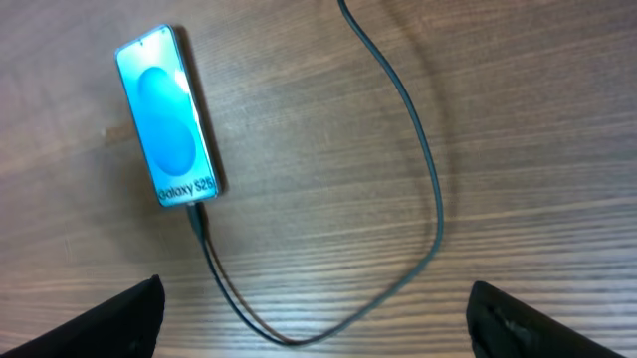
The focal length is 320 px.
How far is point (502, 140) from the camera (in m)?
0.201
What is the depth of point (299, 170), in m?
0.250
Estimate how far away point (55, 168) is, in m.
0.343
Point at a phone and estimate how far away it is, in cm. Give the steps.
Position in the image: (149, 59)
Edge pixels: (143, 36), (193, 201)
Size in the image = √((193 − 143)² + (201 − 36)²) = 172 px
Actual size ≈ 14.5 cm
Distance = focal length × actual size / size in the image = 320 × 14.5 / 172 = 27.0 cm
